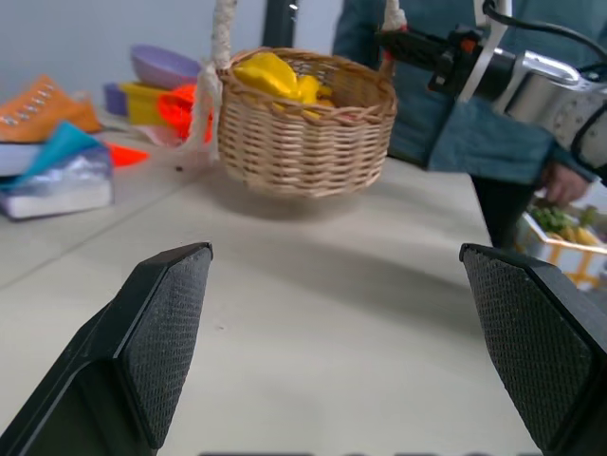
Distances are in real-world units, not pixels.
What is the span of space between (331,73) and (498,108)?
0.216 metres

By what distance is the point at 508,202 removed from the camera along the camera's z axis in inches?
31.09

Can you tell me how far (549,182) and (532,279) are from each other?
32.88 inches

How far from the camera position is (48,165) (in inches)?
13.99

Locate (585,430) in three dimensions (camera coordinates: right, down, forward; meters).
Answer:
(0.046, 0.033, 0.061)

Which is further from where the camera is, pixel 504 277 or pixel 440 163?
pixel 440 163

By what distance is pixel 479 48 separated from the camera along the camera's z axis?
13.76 inches

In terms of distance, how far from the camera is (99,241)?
0.337 metres

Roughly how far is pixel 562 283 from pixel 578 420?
0.024m

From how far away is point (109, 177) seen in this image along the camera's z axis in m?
0.396

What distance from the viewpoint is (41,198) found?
352 millimetres

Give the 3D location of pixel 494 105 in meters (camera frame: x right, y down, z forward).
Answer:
(0.195, -0.128, 0.380)

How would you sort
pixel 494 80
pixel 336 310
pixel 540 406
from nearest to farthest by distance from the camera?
pixel 540 406 → pixel 336 310 → pixel 494 80

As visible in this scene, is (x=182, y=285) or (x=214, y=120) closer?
(x=182, y=285)

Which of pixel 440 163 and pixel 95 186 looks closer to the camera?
pixel 95 186

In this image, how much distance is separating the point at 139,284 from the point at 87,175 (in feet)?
1.204

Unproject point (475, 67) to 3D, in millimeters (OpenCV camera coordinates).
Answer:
(164, -156, 354)

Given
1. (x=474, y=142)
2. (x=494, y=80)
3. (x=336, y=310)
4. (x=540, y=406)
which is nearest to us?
(x=540, y=406)

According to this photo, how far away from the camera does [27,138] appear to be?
357 millimetres

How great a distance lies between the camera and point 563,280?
2.85 inches

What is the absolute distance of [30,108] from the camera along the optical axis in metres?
0.374

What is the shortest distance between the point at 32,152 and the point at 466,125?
2.156ft

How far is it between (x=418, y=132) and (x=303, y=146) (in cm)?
42.4
